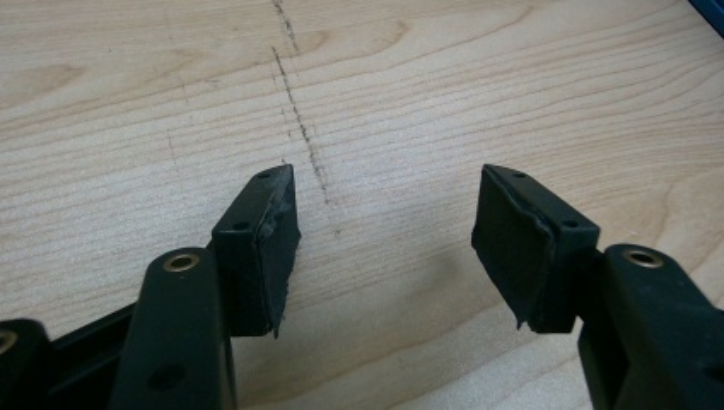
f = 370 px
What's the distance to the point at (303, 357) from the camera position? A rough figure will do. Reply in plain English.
10 centimeters.
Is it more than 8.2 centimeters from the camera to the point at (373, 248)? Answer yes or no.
Yes.
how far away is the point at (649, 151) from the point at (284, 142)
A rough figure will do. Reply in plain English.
approx 14 centimeters
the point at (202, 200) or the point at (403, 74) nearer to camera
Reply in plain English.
Looks like the point at (202, 200).
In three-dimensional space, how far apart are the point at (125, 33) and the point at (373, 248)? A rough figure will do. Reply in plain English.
About 11 centimeters.
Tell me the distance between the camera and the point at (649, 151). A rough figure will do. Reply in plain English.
15 centimeters from the camera.
